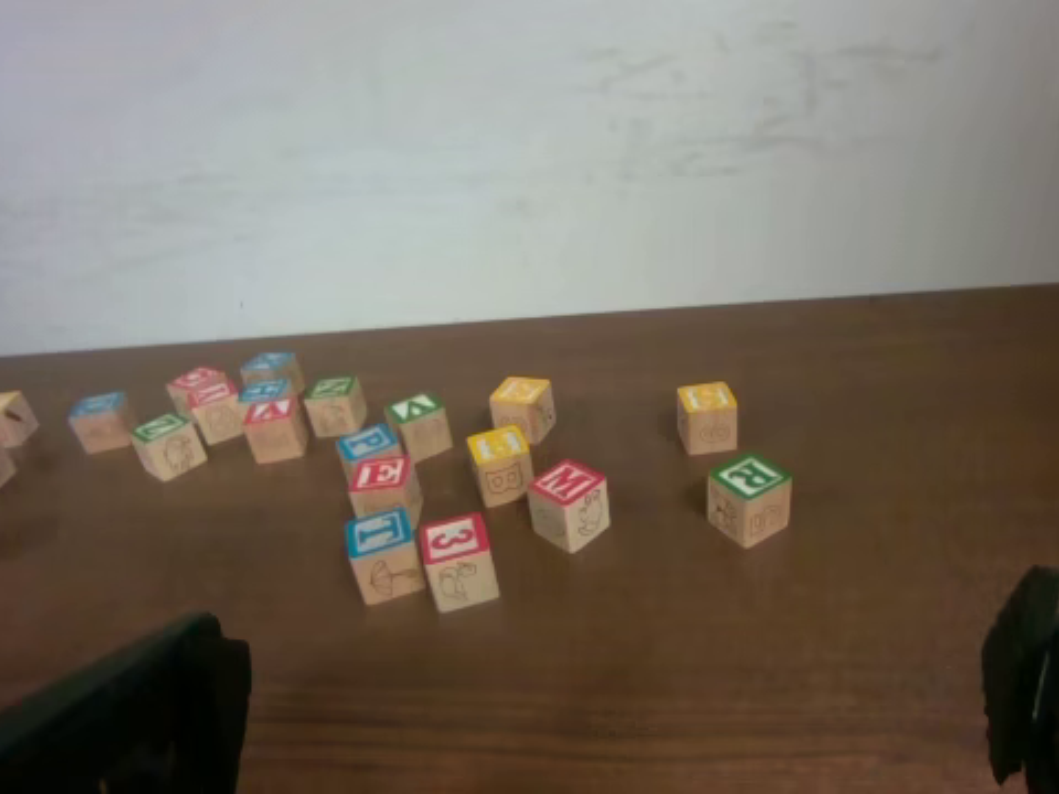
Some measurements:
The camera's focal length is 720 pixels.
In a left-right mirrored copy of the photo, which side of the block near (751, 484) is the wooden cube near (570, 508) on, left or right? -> right
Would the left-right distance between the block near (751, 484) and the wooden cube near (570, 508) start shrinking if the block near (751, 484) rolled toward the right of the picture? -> no
